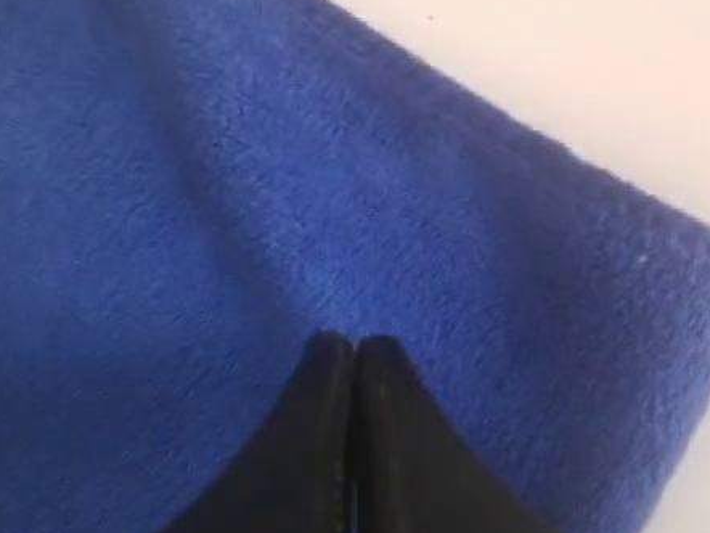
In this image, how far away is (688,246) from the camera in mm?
148

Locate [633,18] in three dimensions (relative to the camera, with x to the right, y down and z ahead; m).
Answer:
(0.055, -0.048, 0.152)

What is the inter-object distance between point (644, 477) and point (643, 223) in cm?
4.6

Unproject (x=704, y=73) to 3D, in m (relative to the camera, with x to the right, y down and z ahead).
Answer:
(0.067, -0.037, 0.151)

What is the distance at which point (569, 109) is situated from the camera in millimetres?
152

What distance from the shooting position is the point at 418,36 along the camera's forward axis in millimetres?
154

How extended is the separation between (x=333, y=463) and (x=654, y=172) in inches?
3.80

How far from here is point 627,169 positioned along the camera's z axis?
5.93 inches

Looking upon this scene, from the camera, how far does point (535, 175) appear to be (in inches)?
5.81

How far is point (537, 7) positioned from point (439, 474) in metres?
0.10

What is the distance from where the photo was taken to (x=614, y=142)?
15.1 centimetres

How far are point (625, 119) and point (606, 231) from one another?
0.075 ft

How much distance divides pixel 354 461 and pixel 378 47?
8.2 cm

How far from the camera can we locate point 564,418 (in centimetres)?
14.6

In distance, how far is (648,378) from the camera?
0.15m

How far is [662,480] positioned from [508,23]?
0.09 m

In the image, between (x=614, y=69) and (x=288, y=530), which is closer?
(x=288, y=530)

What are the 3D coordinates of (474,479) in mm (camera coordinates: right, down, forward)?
(12, 21, 82)

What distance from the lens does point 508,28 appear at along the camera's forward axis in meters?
0.15

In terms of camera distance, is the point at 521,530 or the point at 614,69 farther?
the point at 614,69
